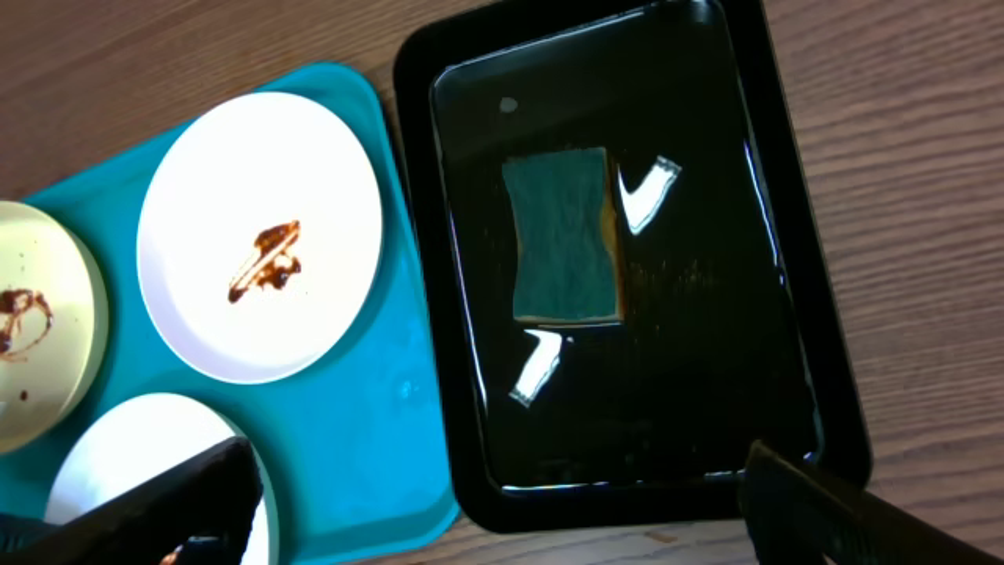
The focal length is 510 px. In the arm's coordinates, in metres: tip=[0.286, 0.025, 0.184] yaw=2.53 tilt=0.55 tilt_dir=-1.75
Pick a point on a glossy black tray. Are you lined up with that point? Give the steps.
Glossy black tray: at (607, 408)
Where the gripper would land: (585, 368)
Gap right in the picture ≈ 0.011 m
Gap up in the picture ≈ -0.021 m
Picture right, in the arm's axes = (cos(yaw), sin(yaw)) = (cos(2.53), sin(2.53)) = (-0.819, 0.574)
Picture up, in the arm's axes = (-sin(yaw), cos(yaw)) = (-0.574, -0.819)
Move = gap right * picture right + gap up * picture up = 0.011 * (-0.819, 0.574) + (-0.021) * (-0.574, -0.819) = (0.003, 0.024) m
New position = tip + move = (0.286, 0.025) + (0.003, 0.024) = (0.289, 0.049) m
Distance to move = sqrt(0.003^2 + 0.024^2) = 0.024 m
Lined up (within 0.02 m)? 0.024 >= 0.02, so no
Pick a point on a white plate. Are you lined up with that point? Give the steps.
White plate: at (267, 167)
Where the gripper would land: (585, 368)
Gap right in the picture ≈ -0.212 m
Gap up in the picture ≈ 0.128 m
Picture right, in the arm's axes = (cos(yaw), sin(yaw)) = (cos(2.53), sin(2.53)) = (-0.819, 0.574)
Picture up, in the arm's axes = (-sin(yaw), cos(yaw)) = (-0.574, -0.819)
Move = gap right * picture right + gap up * picture up = -0.212 * (-0.819, 0.574) + 0.128 * (-0.574, -0.819) = (0.100, -0.227) m
New position = tip + move = (0.286, 0.025) + (0.100, -0.227) = (0.386, -0.202) m
Distance to move = sqrt(0.100^2 + (-0.227)^2) = 0.248 m
Lined up (within 0.02 m)? 0.248 >= 0.02, so no
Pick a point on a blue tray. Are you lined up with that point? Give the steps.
Blue tray: at (342, 422)
Where the gripper would land: (585, 368)
Gap right in the picture ≈ -0.149 m
Gap up in the picture ≈ -0.038 m
Picture right, in the arm's axes = (cos(yaw), sin(yaw)) = (cos(2.53), sin(2.53)) = (-0.819, 0.574)
Picture up, in the arm's axes = (-sin(yaw), cos(yaw)) = (-0.574, -0.819)
Move = gap right * picture right + gap up * picture up = -0.149 * (-0.819, 0.574) + (-0.038) * (-0.574, -0.819) = (0.144, -0.054) m
New position = tip + move = (0.286, 0.025) + (0.144, -0.054) = (0.430, -0.029) m
Distance to move = sqrt(0.144^2 + (-0.054)^2) = 0.154 m
Lined up (within 0.02 m)? 0.154 >= 0.02, so no
